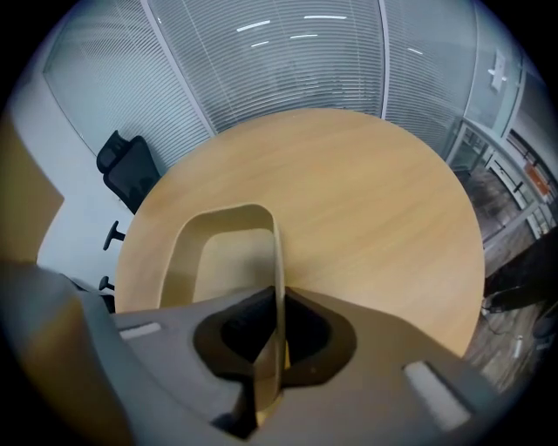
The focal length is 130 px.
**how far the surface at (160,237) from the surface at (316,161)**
352 millimeters

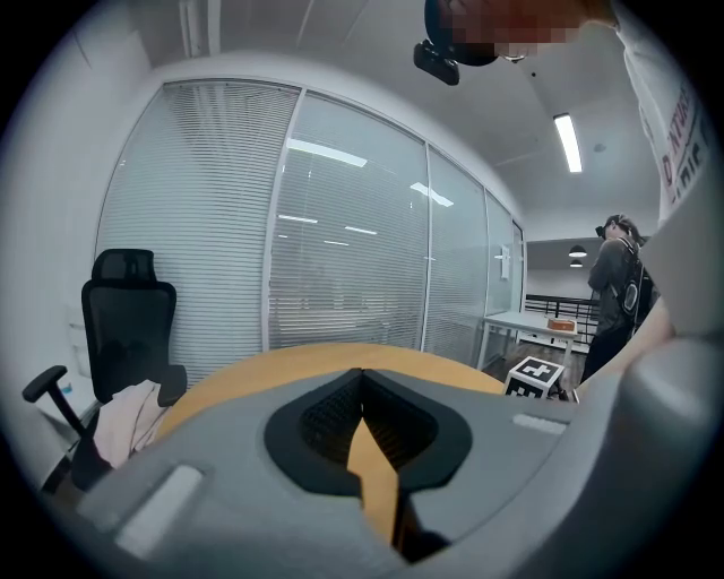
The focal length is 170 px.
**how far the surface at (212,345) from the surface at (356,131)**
1595 millimeters

